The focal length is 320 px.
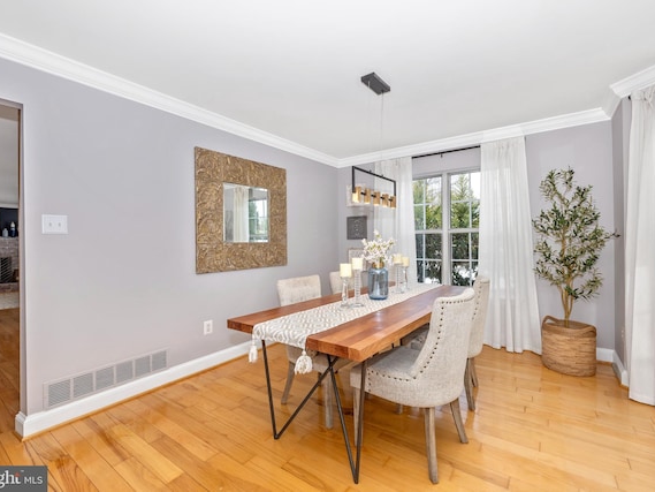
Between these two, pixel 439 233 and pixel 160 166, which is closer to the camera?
pixel 160 166

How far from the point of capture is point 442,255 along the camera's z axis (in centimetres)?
405

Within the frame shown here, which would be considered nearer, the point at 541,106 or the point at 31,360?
the point at 31,360

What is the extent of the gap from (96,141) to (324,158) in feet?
9.03

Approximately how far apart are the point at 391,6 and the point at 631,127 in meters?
2.10

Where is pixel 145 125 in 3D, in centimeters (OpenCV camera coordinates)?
(-148, -98, 267)

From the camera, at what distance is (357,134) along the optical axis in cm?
366

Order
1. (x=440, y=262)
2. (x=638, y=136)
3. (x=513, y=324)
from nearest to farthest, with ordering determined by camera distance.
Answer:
(x=638, y=136), (x=513, y=324), (x=440, y=262)

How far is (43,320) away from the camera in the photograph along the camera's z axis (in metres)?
2.14

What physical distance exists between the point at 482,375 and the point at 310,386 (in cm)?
154

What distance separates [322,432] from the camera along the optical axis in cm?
205

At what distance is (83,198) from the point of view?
7.60 feet

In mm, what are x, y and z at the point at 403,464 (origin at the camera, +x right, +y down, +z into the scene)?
(414, 1187, 1742)

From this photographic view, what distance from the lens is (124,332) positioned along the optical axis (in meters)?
2.55

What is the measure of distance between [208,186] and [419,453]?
2.72 meters

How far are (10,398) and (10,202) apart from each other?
7.41m

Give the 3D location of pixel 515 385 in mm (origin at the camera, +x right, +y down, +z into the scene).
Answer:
(1556, 1153, 2632)

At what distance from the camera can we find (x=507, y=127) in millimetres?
3422

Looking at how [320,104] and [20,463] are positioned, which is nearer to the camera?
[20,463]

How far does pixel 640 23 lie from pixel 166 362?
4.00 metres

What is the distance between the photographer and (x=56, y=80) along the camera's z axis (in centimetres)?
220

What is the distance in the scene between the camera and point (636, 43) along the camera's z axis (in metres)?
1.97

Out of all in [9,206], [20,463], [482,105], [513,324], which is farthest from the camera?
[9,206]
